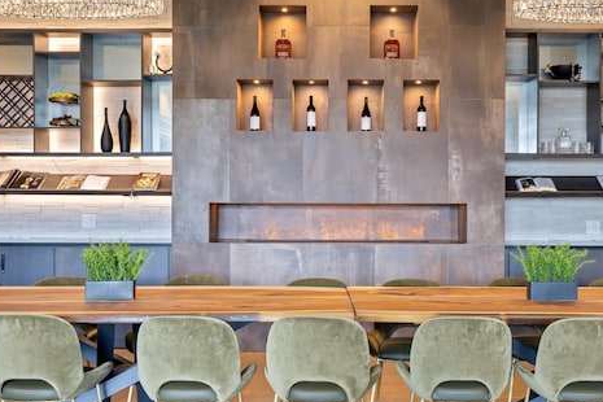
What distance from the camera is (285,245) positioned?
618 cm

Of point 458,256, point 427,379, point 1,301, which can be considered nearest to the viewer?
point 427,379

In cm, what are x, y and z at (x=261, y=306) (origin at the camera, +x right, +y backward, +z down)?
(-20, -361, 52)

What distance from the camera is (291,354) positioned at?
10.5ft

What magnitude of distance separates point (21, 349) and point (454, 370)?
6.17 ft

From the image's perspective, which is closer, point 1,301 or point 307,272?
point 1,301

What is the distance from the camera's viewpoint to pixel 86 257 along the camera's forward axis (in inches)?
152

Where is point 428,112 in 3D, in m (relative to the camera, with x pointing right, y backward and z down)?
(1.13, -6.49, -0.79)

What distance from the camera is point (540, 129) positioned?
22.2 feet

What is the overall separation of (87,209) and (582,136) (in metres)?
4.69

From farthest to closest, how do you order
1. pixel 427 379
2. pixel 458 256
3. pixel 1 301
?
pixel 458 256, pixel 1 301, pixel 427 379

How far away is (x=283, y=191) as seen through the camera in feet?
20.5

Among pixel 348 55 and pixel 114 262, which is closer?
pixel 114 262

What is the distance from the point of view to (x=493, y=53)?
241 inches

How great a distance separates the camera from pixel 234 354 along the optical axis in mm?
3201

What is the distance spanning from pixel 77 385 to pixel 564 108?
5.19m

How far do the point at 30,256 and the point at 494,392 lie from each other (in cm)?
448

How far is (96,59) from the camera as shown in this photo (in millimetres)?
6980

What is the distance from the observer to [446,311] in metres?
3.46

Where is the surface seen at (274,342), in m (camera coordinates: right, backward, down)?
(-0.12, -3.21, 0.62)

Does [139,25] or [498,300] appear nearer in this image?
[498,300]

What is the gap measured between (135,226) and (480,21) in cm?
363

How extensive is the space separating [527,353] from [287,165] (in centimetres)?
297
